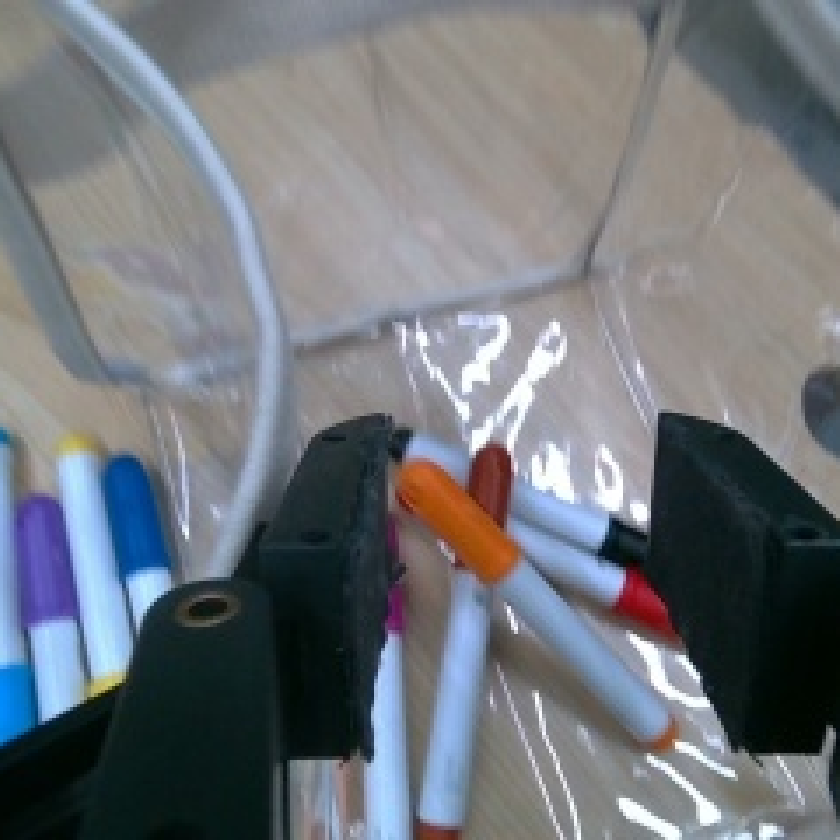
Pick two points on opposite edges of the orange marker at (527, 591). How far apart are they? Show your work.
True size ≈ 13.6 cm
Edges: (404, 466), (674, 741)
Size in pixels = √((674 − 404)² + (741 − 466)²) = 385 px
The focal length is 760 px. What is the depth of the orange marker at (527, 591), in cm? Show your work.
Depth = focal length × true size ÷ size in pixels = 760 × 13.6 ÷ 385 = 26.8 cm
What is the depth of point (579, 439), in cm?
31.6
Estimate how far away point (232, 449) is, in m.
0.296
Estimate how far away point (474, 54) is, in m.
0.396
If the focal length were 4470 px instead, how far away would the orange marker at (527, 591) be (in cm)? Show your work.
Depth = focal length × true size ÷ size in pixels = 4470 × 13.6 ÷ 385 = 157.9 cm
